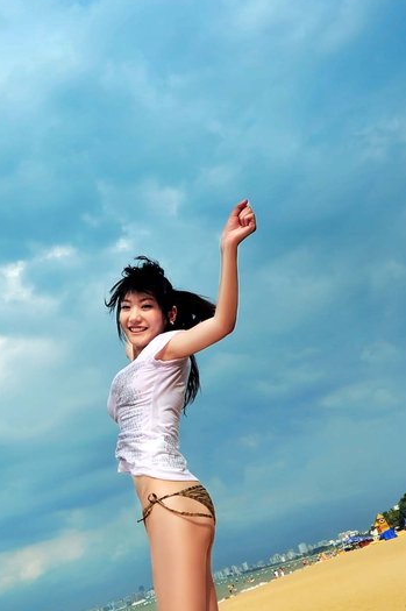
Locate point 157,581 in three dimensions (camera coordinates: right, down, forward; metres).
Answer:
(-0.20, 1.17, 2.55)

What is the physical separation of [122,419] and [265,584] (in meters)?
50.5

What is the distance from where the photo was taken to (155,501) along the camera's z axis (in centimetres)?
262

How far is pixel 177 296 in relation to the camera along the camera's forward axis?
10.3 ft

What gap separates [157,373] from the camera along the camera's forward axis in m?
2.77

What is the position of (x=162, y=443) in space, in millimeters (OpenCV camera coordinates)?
(-197, 644, 2790)

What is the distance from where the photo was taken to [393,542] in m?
43.4

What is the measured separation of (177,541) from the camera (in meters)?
2.56

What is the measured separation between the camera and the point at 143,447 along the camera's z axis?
2.77m

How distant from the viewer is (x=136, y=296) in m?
3.10

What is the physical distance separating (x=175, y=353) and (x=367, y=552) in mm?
46208

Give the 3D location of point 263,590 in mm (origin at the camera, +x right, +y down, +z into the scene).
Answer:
(3499, 17901, 38657)

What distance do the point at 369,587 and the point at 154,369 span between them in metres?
16.1

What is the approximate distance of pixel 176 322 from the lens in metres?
3.15

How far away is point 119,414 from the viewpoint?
2940 mm
